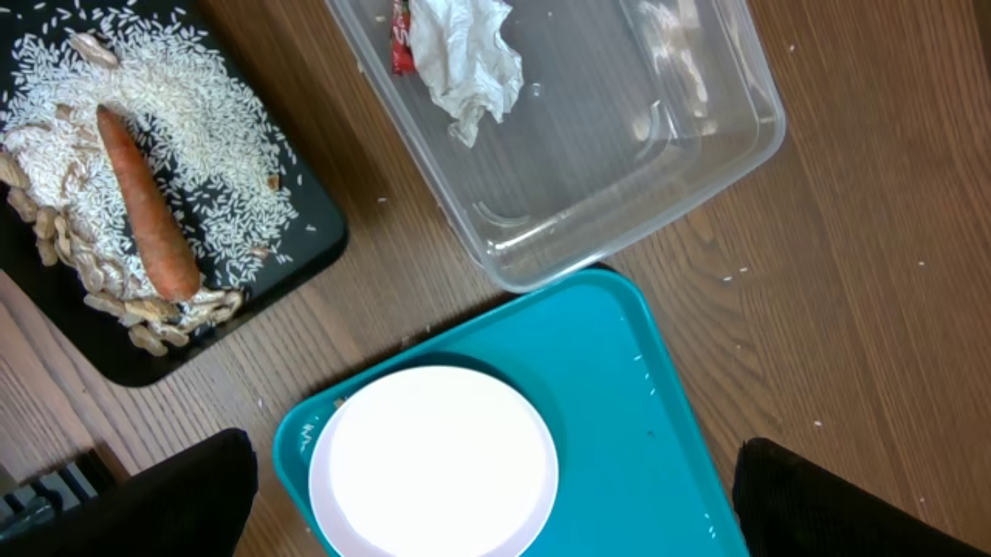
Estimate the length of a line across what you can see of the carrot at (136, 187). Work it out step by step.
Real size ≈ 13.0 cm
Edge pixels: (102, 106), (185, 300)
Apparent size = sqrt((185 - 102)^2 + (300 - 106)^2) = 211 px
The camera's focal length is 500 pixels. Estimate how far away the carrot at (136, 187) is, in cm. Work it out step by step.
Depth = focal length * real size / apparent size = 500 * 13.0 / 211 = 30.8 cm
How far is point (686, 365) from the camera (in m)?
0.411
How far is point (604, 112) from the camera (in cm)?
36.2
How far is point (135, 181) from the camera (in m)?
0.307
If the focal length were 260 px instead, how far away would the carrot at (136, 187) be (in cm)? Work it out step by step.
Depth = focal length * real size / apparent size = 260 * 13.0 / 211 = 16.0 cm
